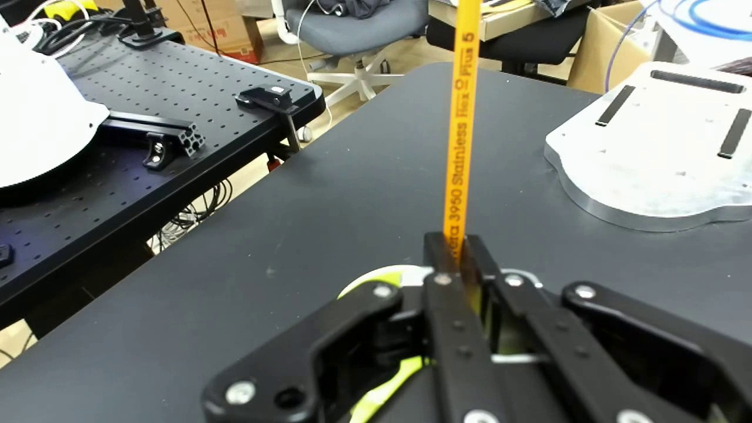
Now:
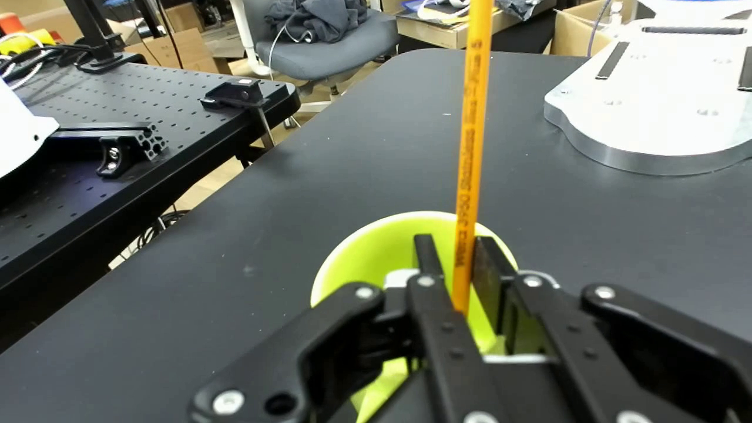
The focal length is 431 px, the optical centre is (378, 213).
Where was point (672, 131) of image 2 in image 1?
[650, 190]
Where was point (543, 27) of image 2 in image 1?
[574, 24]
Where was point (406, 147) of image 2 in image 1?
[417, 169]
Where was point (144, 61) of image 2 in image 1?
[182, 39]
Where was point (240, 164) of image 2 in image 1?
[268, 159]
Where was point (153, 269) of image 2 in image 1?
[189, 260]
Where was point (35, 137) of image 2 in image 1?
[90, 125]
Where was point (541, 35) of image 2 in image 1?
[571, 33]
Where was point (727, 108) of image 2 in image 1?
[703, 174]
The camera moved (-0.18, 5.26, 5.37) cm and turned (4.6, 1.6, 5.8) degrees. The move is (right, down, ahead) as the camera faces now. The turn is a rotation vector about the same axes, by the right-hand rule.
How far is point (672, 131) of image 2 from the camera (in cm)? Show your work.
Match in image 1: (650, 190)
Lens distortion: small
Corrected for the turn = (650, 190) rotated by (-4.6, -1.6, -5.8) degrees = (631, 198)
Shift in y = 198 - 131 = 67 px
Pixels from centre = 198 - 213 = -15 px
Depth = (focal length * move down - pixels from centre * move ahead) / shift = (431 * 5.26 - (-15) * 5.37) / 67 = (2267.06 - (-80.55)) / 67 = 2347.61 / 67 = 35.0 cm
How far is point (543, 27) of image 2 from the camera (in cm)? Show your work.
Match in image 1: (574, 24)
Lens distortion: small
Corrected for the turn = (574, 24) rotated by (-4.6, -1.6, -5.8) degrees = (536, 49)
Shift in y = 49 - 27 = 22 px
Pixels from centre = 49 - 213 = -164 px
Depth = (focal length * move down - pixels from centre * move ahead) / shift = (431 * 5.26 - (-164) * 5.37) / 22 = (2267.06 - (-880.68)) / 22 = 3147.74 / 22 = 143.1 cm
